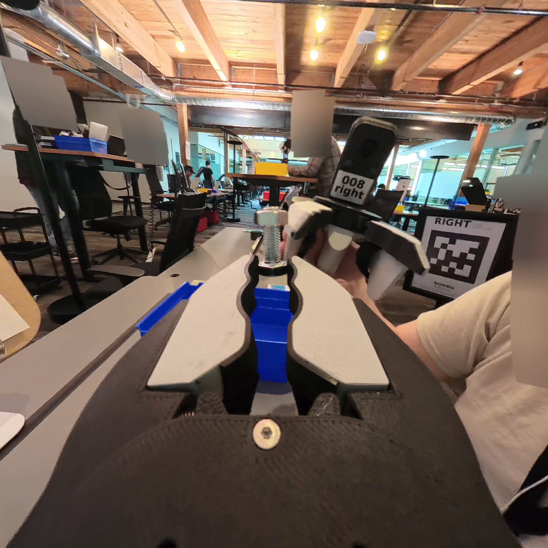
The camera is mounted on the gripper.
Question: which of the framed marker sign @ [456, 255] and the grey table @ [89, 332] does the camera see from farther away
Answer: The framed marker sign

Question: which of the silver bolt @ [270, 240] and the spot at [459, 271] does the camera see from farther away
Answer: The spot at [459, 271]

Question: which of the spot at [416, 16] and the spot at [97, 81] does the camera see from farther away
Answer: The spot at [97, 81]

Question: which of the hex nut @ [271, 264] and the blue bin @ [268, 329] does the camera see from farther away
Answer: The blue bin

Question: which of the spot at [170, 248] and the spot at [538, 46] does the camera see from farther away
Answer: The spot at [538, 46]

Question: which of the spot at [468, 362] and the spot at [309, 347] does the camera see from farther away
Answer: The spot at [468, 362]

